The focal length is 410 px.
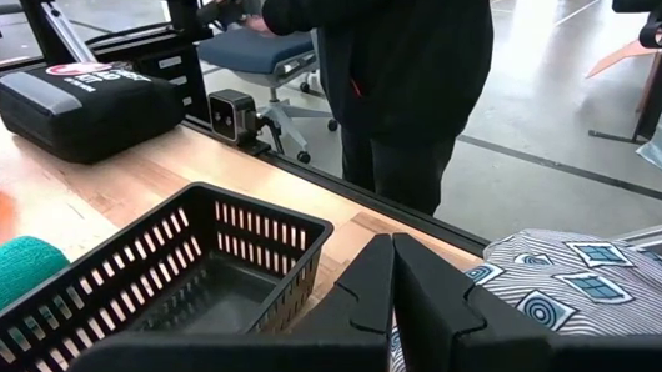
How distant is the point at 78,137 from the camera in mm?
395

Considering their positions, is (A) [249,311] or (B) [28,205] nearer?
(A) [249,311]

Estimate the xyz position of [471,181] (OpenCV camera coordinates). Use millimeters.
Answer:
(603, -19, 1697)

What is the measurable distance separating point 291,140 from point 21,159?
6.047 feet

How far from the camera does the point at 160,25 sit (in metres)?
0.87

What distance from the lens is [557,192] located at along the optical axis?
1.60 meters

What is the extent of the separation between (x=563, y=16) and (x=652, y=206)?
3.00m

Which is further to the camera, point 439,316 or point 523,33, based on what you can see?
point 523,33

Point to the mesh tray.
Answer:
[141, 292]

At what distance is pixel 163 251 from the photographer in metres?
0.26

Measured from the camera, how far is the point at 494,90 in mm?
2458

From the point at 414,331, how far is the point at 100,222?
0.32m

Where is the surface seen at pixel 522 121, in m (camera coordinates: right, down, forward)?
(1.039, -0.348, 2.115)

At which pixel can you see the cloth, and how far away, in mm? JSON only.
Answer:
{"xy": [583, 292], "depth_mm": 165}

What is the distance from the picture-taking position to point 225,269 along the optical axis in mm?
285

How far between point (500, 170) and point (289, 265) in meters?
1.68

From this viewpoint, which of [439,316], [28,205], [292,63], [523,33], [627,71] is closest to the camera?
[439,316]

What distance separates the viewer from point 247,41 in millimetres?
1966

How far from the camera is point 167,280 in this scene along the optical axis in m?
0.27
